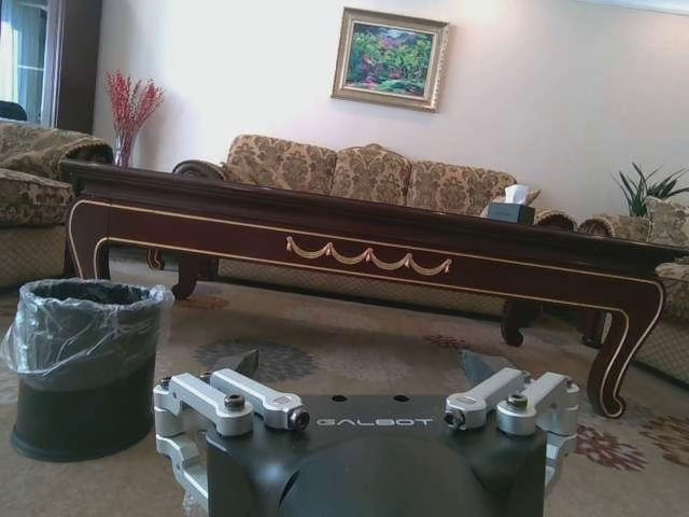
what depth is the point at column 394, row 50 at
Around 305 cm.

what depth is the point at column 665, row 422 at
Around 119 cm.

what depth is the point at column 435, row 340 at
Around 175 cm.

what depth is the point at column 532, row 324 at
Around 237 cm.

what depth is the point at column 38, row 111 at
Around 281 cm.

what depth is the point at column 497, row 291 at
Around 113 cm.

